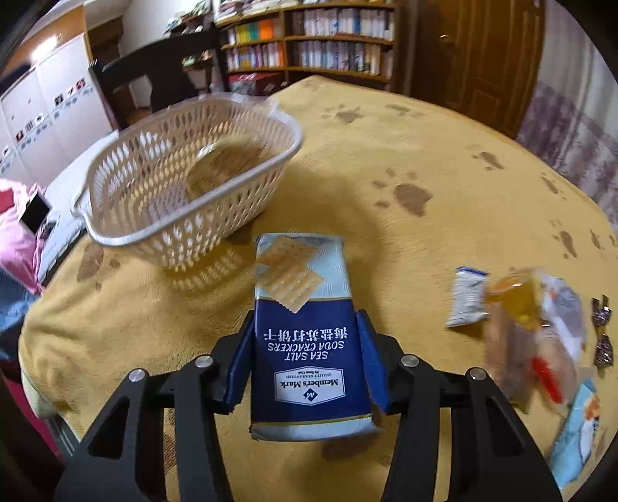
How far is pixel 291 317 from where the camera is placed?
10.8 centimetres

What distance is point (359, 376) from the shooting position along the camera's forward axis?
0.305 ft

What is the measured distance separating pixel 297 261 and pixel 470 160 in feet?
0.958

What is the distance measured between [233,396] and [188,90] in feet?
2.554

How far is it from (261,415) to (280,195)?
18.0 cm

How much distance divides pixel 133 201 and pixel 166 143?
2.74 inches

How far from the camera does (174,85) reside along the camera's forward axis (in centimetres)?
47.6

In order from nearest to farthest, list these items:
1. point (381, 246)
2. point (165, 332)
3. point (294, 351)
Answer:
point (294, 351) → point (165, 332) → point (381, 246)

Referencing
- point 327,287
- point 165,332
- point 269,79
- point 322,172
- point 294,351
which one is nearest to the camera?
point 294,351

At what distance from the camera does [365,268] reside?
6.70 inches

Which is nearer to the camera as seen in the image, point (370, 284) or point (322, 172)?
point (370, 284)

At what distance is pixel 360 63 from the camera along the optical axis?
114.5 centimetres

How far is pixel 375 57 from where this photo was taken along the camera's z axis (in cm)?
104.4

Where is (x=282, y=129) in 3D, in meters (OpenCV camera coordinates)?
(-0.020, -0.100, 0.171)

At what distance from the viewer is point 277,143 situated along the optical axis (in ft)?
0.590

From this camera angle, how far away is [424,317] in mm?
146

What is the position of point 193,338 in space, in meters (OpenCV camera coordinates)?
(-0.077, 0.057, 0.141)

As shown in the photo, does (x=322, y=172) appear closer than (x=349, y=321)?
No

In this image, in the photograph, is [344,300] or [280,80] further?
[280,80]

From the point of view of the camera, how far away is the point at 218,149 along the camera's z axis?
161mm

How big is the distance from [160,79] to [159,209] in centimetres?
57.0

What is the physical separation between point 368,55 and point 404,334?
1632mm

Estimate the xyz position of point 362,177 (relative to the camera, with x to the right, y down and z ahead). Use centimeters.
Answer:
(5.5, -7.7, 22.5)
